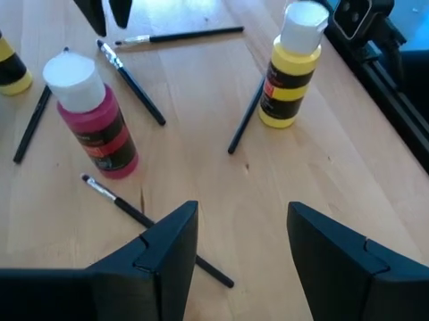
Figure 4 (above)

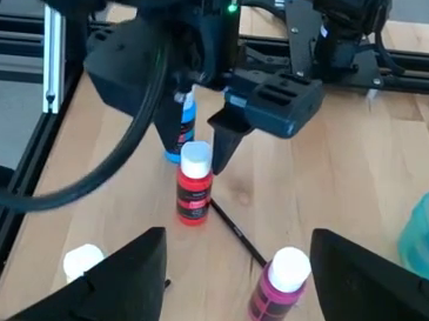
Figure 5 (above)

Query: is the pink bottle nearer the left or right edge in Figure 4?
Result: Left
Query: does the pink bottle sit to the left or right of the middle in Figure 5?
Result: Right
